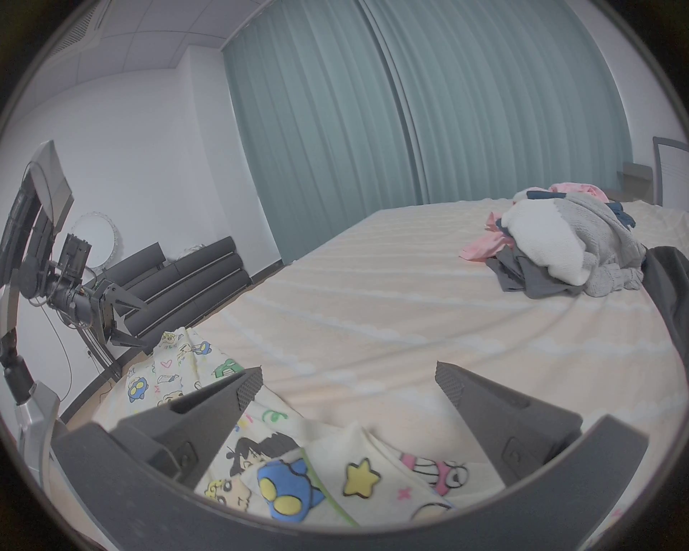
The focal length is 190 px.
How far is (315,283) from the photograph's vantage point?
39.0 centimetres

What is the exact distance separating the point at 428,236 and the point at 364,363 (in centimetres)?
41.1

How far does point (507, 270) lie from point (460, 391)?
0.239 metres

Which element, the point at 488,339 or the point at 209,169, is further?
the point at 209,169

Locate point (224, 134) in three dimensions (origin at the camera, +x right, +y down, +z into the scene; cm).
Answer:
(-122.1, -144.1, 141.2)

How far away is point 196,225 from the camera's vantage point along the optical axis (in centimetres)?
144.6

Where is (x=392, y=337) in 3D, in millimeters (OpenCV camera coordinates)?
(53, 68, 196)

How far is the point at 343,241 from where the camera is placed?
0.667 meters

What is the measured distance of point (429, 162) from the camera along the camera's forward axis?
102.1 cm

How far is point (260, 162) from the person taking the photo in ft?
5.249

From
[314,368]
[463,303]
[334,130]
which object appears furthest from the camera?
[334,130]

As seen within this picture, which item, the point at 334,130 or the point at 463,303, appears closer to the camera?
the point at 463,303

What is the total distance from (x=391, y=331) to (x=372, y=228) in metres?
0.603

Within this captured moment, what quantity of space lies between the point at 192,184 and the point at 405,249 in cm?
199.3

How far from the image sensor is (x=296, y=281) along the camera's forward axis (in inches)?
17.24

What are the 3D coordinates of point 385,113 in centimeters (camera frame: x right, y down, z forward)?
(27.4, -108.5, 98.3)

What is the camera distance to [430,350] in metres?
0.164

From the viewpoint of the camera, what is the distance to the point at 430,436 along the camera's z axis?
0.097 meters

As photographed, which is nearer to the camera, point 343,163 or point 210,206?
point 343,163

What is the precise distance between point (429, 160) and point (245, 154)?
1.812 m

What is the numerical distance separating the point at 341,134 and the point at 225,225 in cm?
134.4

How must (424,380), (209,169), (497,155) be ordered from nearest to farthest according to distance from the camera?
(424,380)
(497,155)
(209,169)

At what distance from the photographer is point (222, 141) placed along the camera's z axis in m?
1.414
